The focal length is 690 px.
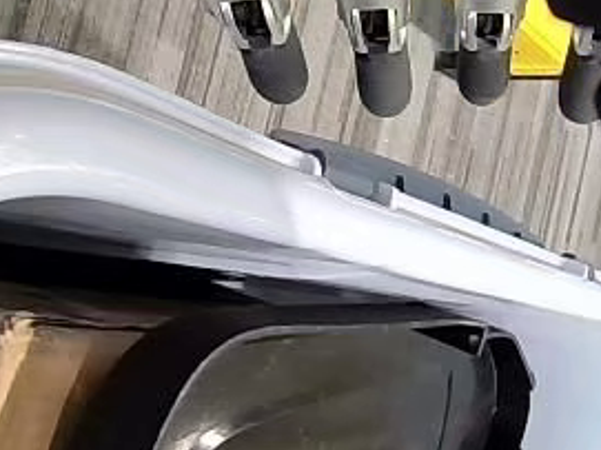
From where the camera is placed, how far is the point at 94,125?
135 mm

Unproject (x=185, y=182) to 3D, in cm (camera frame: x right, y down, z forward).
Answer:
(-2.2, -0.8, 14.7)

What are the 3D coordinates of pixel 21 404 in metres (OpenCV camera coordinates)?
(-0.075, 0.050, 0.207)

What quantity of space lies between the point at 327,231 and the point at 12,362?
3.77 inches

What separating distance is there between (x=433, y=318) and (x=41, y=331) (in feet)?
0.473

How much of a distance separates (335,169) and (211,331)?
63 millimetres

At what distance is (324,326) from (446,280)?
1.90 inches

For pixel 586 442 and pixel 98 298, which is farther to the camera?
pixel 586 442

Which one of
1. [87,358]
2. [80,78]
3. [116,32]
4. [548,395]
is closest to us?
[80,78]

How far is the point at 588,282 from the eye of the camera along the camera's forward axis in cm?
30.0

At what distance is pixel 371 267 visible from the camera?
19.5 centimetres

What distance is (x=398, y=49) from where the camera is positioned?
0.544 ft

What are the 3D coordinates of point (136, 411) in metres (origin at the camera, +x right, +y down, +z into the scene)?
(-0.044, 0.051, 0.199)

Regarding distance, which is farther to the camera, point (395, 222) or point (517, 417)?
point (517, 417)

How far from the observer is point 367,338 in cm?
29.7

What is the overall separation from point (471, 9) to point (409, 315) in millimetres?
150

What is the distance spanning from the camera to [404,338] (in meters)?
0.311

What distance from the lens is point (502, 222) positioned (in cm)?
28.0

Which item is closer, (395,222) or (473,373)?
(395,222)

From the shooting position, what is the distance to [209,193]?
0.151 m

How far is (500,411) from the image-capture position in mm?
364

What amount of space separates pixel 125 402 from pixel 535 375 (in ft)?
0.918

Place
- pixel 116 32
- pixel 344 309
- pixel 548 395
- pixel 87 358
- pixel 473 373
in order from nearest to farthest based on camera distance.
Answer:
pixel 87 358
pixel 344 309
pixel 473 373
pixel 548 395
pixel 116 32
